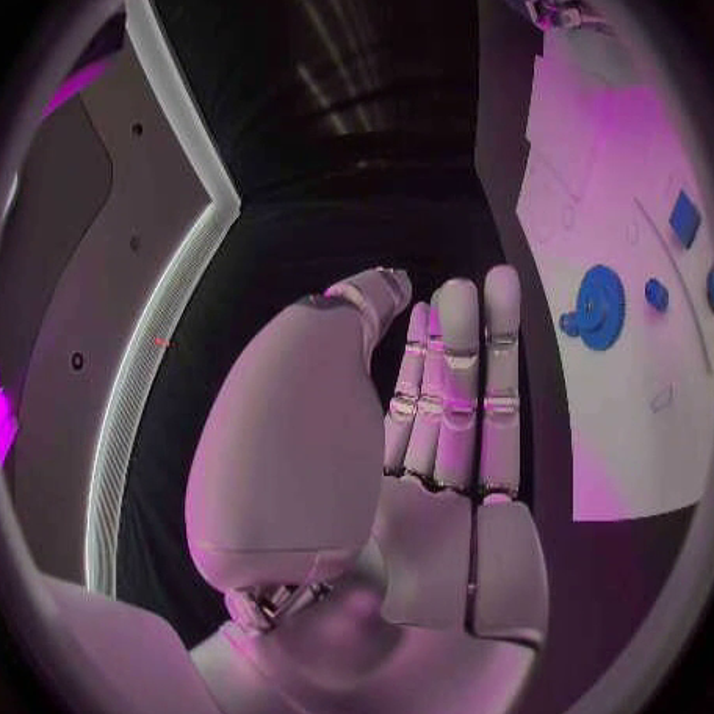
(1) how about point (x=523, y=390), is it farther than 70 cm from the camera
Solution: nope
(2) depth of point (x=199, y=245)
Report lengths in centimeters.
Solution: approximately 112.7 cm
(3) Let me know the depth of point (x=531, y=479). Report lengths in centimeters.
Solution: approximately 23.5 cm
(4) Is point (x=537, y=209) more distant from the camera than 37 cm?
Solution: nope
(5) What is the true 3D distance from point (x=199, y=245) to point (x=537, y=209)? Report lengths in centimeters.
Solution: approximately 165.0 cm
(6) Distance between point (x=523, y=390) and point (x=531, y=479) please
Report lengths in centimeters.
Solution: approximately 12.5 cm
